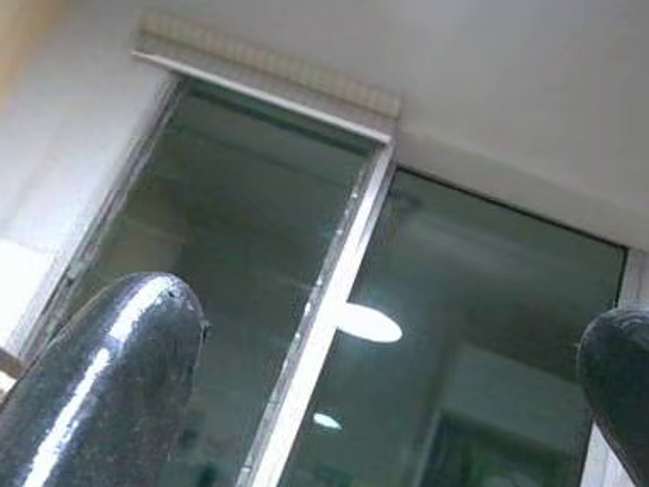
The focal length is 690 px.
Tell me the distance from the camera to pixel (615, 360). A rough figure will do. Pixel (615, 360) sits 92 mm from the camera.
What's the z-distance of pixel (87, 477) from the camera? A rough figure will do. The distance from the camera to pixel (87, 477) is 65 mm.
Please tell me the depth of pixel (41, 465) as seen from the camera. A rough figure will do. In camera coordinates, pixel (41, 465) has a depth of 60 mm.
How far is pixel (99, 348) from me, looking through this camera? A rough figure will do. From where the picture was taken, pixel (99, 348) is about 75 mm away.
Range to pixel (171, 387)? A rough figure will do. Relative to the camera, pixel (171, 387) sits at a depth of 93 mm.
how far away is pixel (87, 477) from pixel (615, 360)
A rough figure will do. Going straight from pixel (615, 360) to pixel (87, 477) covers 68 mm.
